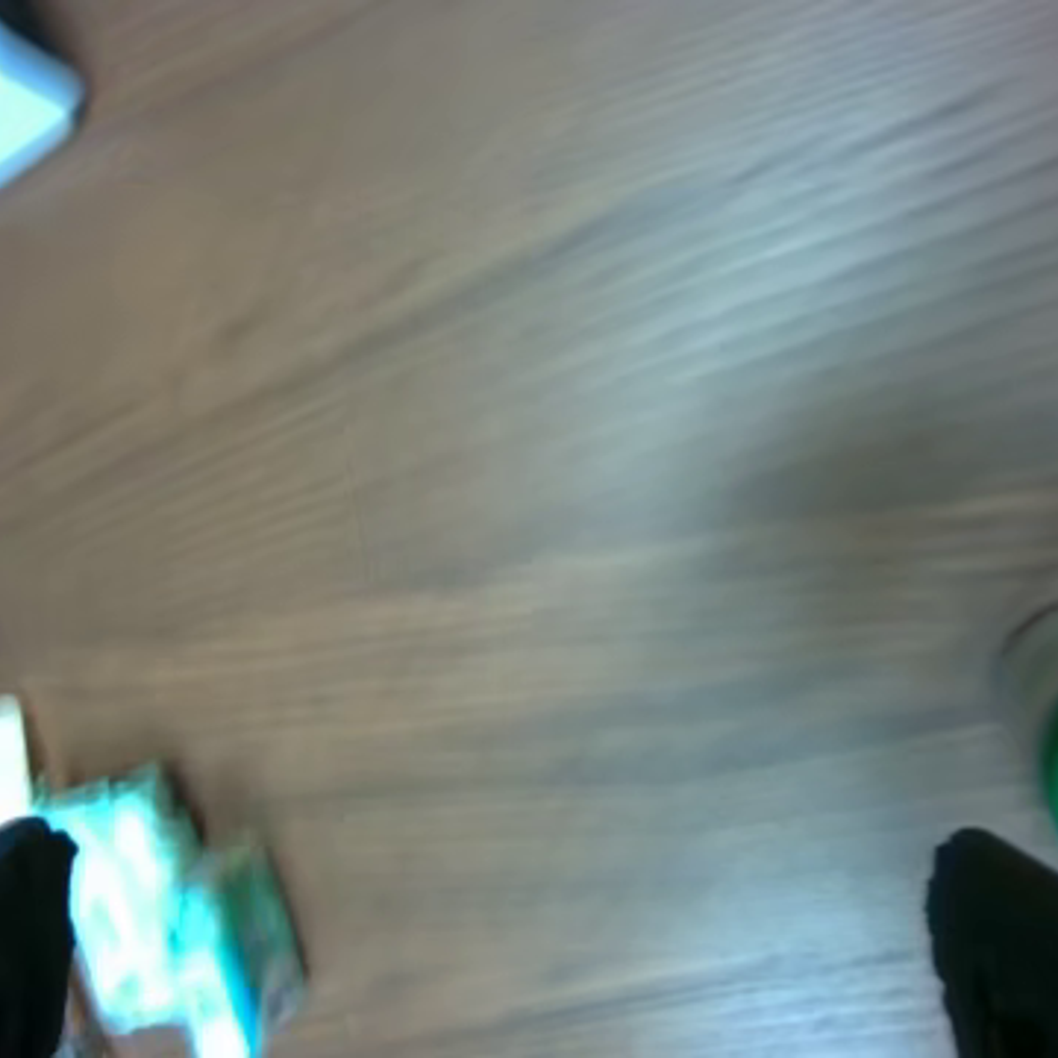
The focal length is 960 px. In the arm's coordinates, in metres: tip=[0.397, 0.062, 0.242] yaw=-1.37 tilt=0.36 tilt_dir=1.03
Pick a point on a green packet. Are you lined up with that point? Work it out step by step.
Green packet: at (174, 900)
Where the gripper would land: (719, 495)
Error right in the picture ≈ -0.198 m
Error up in the picture ≈ -0.163 m
Picture right, in the arm's axes = (cos(yaw), sin(yaw)) = (cos(-1.37), sin(-1.37)) = (0.199, -0.980)
Picture up, in the arm's axes = (-sin(yaw), cos(yaw)) = (0.980, 0.199)
Move = error right · picture right + error up · picture up = -0.198 · (0.199, -0.980) + (-0.163) · (0.980, 0.199) = (-0.199, 0.162) m
Goal = tip + move = (0.397, 0.062) + (-0.199, 0.162) = (0.198, 0.224) m
Length of the move = √((-0.199)² + 0.162²) = 0.257 m
Lined up (within 0.02 m)? 0.257 ≥ 0.02, so no
